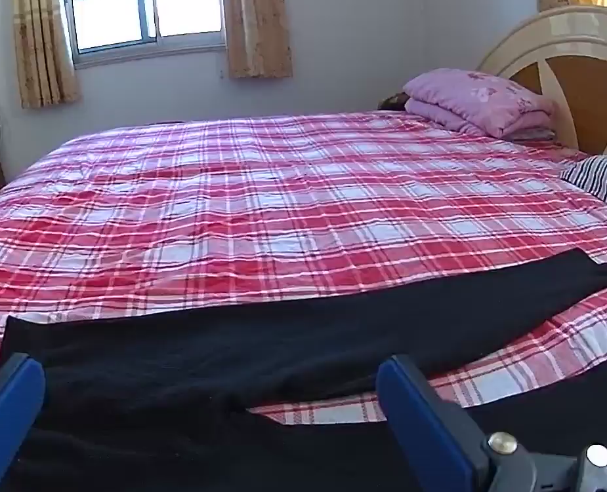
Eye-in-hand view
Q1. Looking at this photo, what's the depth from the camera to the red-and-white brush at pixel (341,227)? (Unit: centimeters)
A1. I can't answer that: there isn't a red-and-white brush in the photo.

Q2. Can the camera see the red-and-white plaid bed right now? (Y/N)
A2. Y

